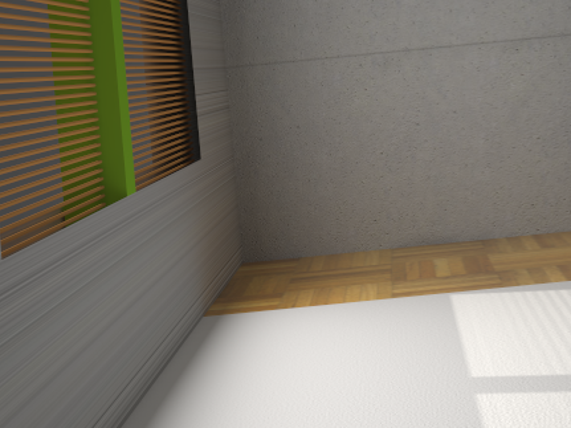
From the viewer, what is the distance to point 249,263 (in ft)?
21.9

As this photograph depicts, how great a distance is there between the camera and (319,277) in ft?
19.6

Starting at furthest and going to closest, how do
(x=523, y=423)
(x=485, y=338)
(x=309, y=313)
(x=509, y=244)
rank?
(x=509, y=244)
(x=309, y=313)
(x=485, y=338)
(x=523, y=423)

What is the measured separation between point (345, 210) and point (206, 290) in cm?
140

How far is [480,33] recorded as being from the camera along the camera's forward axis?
6429mm

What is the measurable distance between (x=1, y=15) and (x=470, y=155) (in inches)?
152

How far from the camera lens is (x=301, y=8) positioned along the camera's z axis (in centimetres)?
650

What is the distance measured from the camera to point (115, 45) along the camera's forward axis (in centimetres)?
401

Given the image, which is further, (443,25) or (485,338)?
(443,25)

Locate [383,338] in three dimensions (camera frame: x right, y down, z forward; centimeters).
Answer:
(37, 46, 453)

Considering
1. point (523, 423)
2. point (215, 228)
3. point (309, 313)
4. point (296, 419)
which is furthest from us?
point (215, 228)

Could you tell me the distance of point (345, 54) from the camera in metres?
6.51

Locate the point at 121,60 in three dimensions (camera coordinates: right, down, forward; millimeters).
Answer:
(-566, -528, 4075)

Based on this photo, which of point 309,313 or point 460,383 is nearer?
point 460,383

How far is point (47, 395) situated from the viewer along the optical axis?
10.1 feet

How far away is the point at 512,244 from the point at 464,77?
96 cm

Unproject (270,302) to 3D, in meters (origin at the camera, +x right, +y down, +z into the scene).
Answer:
(-0.06, 0.39, 5.48)

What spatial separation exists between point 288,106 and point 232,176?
0.49 meters

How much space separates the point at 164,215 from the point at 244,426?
1.23 m

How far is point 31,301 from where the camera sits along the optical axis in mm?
2993

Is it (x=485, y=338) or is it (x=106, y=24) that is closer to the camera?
(x=106, y=24)

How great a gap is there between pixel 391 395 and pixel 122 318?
0.88m

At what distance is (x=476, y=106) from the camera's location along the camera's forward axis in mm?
6482
